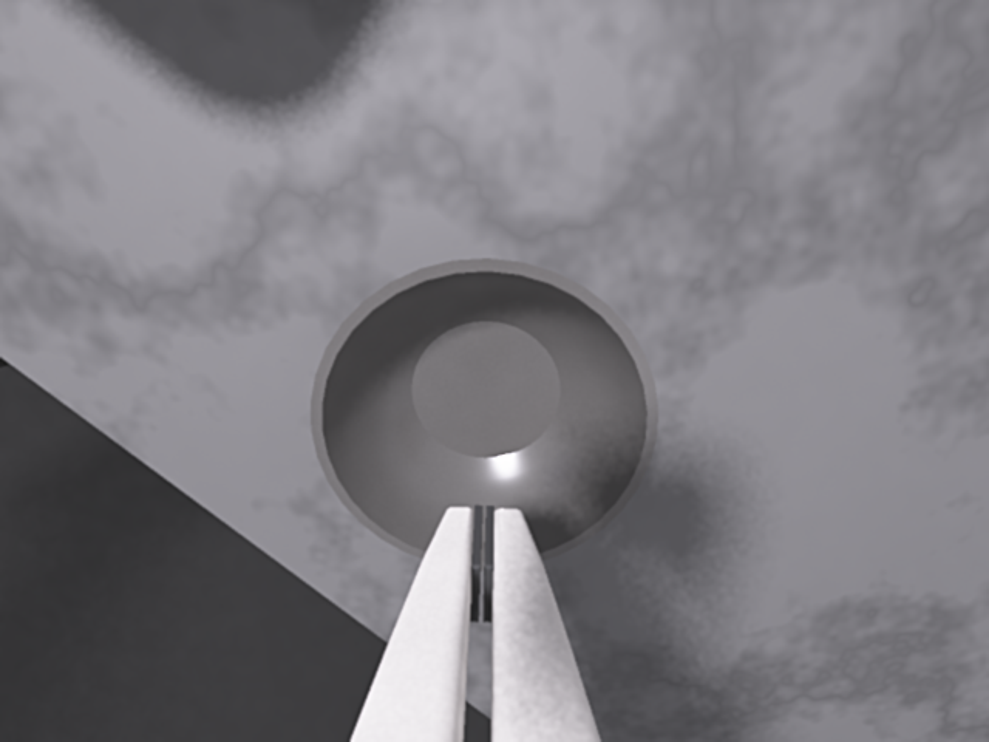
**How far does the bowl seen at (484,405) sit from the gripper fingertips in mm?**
around 58 mm

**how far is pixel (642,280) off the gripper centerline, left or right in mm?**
right 47 mm

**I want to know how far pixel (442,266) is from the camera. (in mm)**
around 114 mm

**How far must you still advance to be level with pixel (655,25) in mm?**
around 61 mm

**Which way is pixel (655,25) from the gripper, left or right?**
right

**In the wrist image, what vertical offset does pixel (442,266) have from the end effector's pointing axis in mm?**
up 52 mm

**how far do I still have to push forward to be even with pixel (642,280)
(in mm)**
around 62 mm

